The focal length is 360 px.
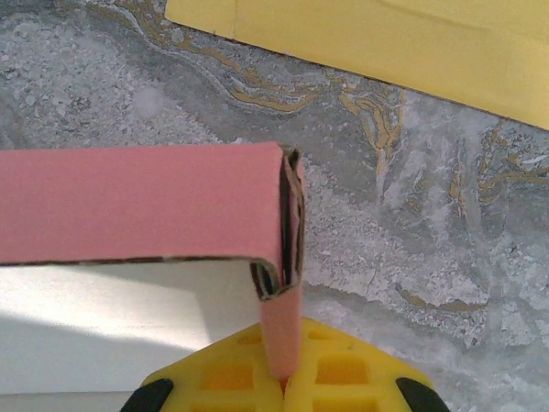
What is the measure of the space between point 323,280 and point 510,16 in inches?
4.82

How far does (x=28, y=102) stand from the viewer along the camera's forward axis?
0.145 m

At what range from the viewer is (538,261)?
0.149 metres

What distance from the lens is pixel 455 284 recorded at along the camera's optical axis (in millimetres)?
150

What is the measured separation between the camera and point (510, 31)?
130 millimetres

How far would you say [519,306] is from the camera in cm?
15.0

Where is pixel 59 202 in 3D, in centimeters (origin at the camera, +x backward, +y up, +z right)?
(-5.7, 0.1, -3.4)

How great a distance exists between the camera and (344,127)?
14.5 cm

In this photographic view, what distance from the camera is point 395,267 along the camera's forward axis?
14.9 cm

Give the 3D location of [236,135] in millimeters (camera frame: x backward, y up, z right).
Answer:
(-146, 29, -15)

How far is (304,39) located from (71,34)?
94 mm

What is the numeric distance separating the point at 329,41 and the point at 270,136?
0.141 feet

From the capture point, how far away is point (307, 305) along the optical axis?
0.494ft

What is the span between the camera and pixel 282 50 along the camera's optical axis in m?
0.141

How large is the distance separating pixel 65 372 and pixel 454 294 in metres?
0.163

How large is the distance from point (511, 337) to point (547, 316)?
1.8 centimetres

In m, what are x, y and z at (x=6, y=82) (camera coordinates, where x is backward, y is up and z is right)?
(-0.145, 0.050, -0.108)

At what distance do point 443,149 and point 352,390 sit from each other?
0.380 feet
